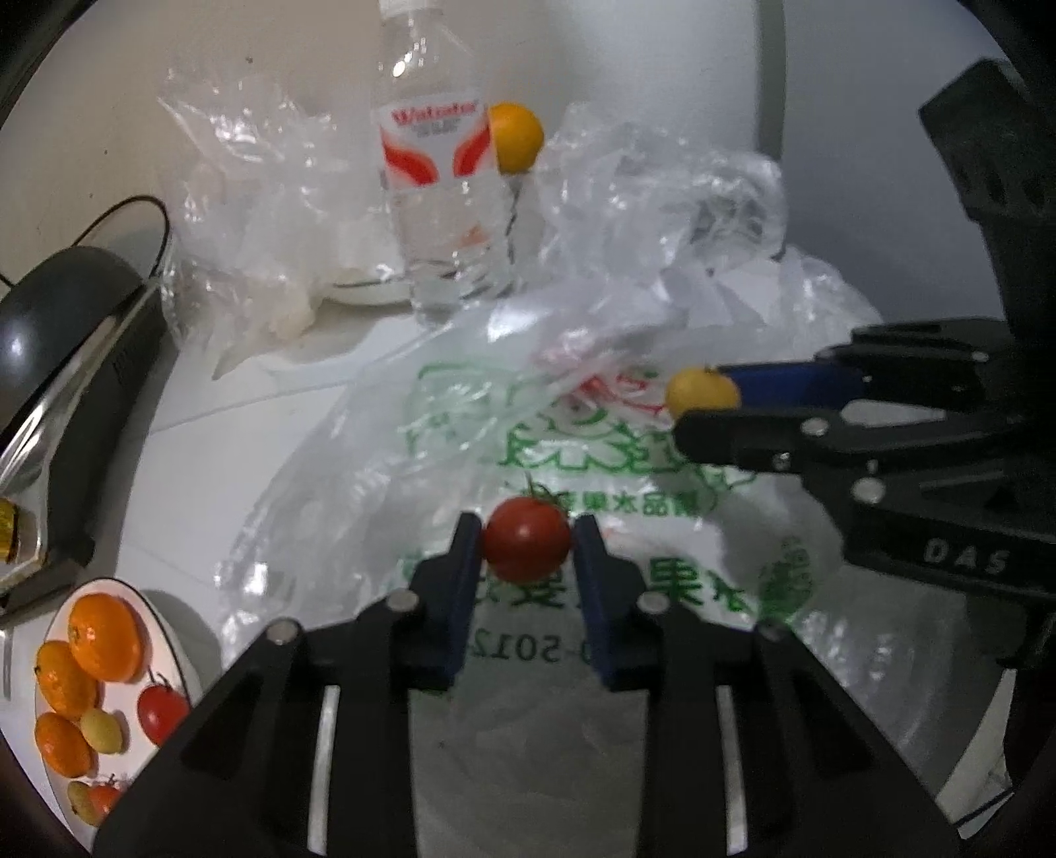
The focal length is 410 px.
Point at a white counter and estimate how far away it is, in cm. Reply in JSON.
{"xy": [198, 462], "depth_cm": 19.8}
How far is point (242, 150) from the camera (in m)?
0.133
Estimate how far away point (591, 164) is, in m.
0.156
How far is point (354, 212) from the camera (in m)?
0.212
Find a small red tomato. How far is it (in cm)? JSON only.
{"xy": [527, 538], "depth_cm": 11.0}
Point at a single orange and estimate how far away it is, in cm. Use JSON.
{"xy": [517, 137], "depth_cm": 35.1}
